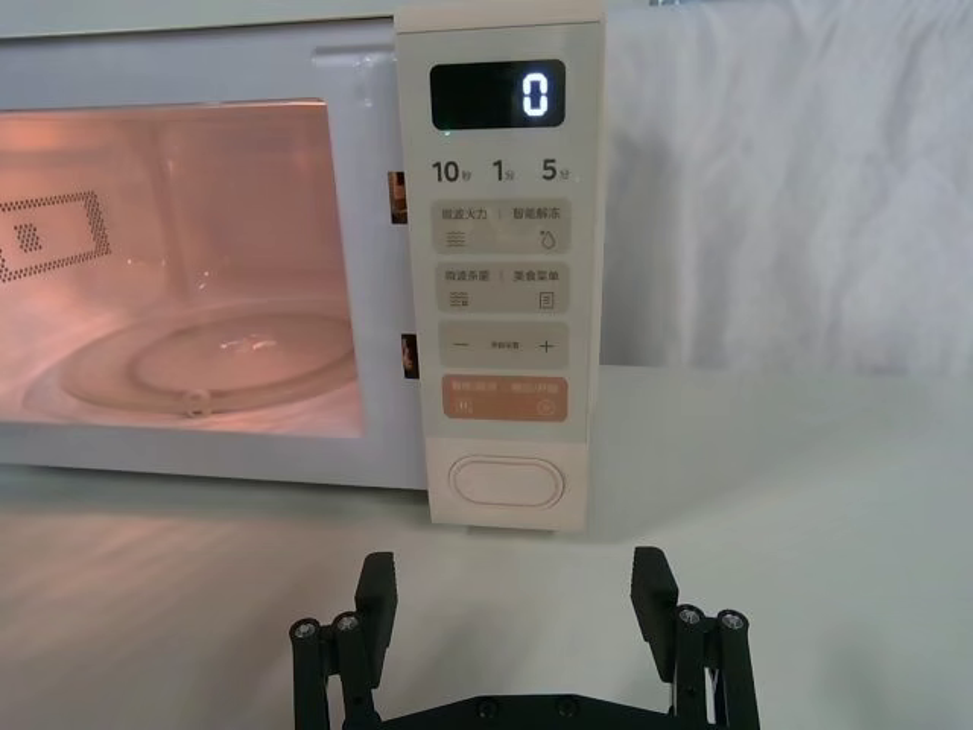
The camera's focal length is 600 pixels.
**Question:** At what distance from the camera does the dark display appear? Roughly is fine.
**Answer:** 231 mm

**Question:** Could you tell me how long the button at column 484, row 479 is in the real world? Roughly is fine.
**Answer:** 56 mm

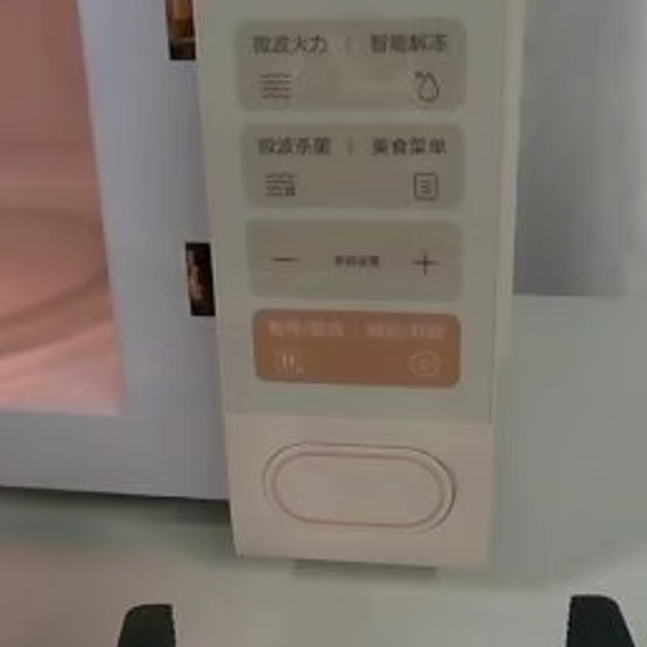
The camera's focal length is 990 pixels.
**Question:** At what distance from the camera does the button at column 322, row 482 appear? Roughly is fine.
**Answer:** 300 mm

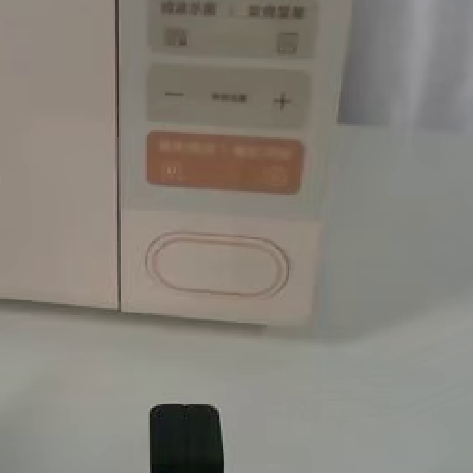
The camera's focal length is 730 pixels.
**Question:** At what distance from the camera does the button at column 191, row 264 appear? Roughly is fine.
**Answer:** 299 mm

